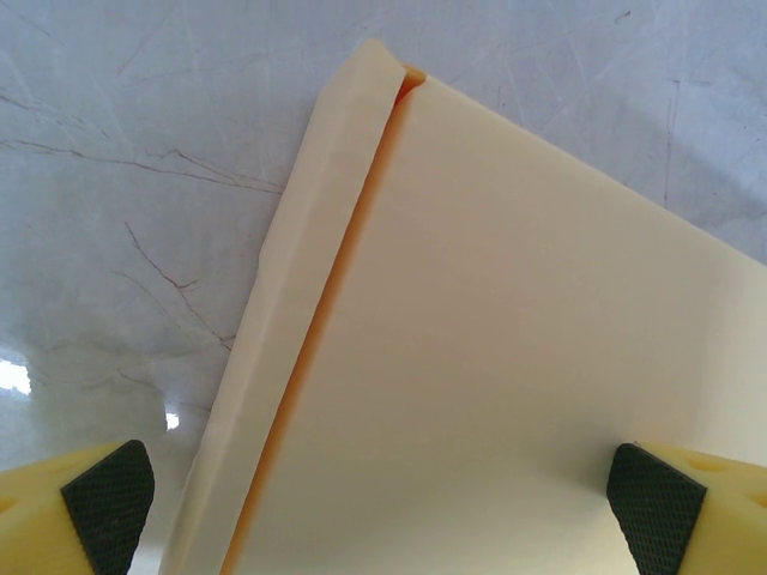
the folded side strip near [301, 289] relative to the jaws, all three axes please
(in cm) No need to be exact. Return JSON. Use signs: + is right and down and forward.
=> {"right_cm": -1, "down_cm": -4, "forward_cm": 0}
